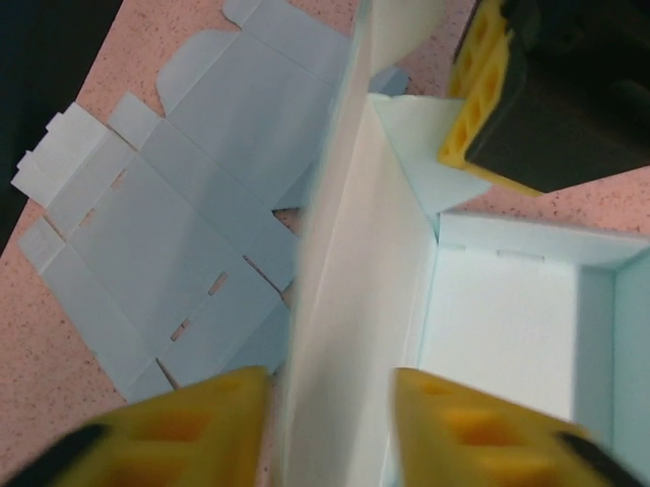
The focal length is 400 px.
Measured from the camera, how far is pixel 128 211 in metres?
0.335

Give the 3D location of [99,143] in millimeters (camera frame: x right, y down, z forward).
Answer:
(-208, -91, 360)

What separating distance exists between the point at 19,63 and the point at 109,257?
0.616 feet

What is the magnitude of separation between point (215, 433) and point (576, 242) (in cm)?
21.6

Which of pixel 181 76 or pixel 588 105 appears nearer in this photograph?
pixel 588 105

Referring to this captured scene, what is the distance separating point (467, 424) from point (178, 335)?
0.266 m

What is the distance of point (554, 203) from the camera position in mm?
239

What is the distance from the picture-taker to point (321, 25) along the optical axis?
1.043 feet

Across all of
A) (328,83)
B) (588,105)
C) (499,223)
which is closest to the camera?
(588,105)

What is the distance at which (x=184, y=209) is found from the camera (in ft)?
1.043

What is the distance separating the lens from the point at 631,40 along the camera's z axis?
8.9 cm

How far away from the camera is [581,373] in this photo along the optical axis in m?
0.215

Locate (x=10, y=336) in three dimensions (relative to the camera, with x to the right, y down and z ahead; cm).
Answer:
(-27.8, 8.3, 34.6)

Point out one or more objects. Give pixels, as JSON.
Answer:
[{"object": "paper box", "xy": [345, 284]}]

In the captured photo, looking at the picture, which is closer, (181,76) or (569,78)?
(569,78)

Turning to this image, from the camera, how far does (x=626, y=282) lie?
21.1 centimetres

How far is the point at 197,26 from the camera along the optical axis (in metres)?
0.360

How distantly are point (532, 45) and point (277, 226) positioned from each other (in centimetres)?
21.5
